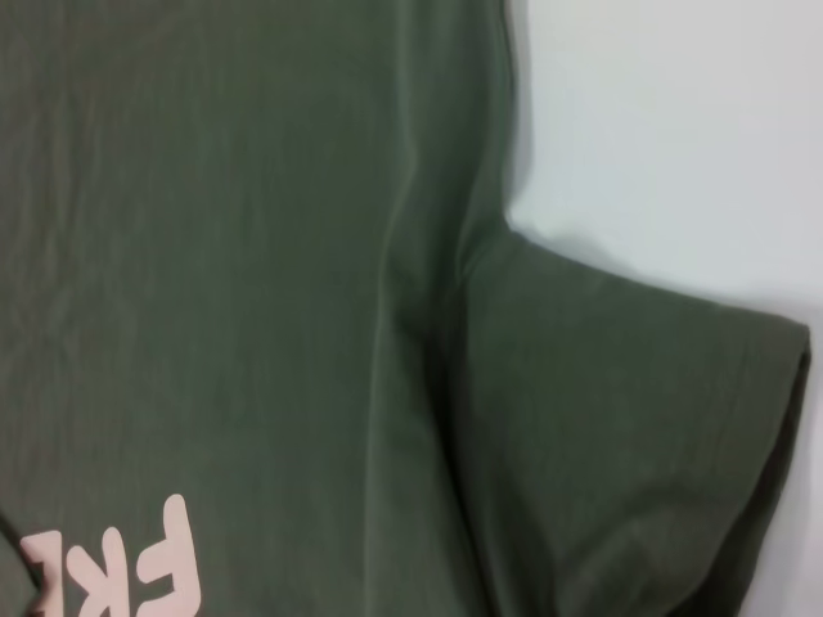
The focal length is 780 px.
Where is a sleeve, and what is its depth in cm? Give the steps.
Pixel: (607, 433)
Edge pixels: (382, 421), (792, 439)
Apparent size = sqrt((792 - 382)^2 + (439 - 421)^2) = 410 px
Real size: about 10.6 cm
Depth = focal length * real size / apparent size = 780 * 10.6 / 410 = 20.2 cm
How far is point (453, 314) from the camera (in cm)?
23.7
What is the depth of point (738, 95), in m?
0.21
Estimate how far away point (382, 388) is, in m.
0.23
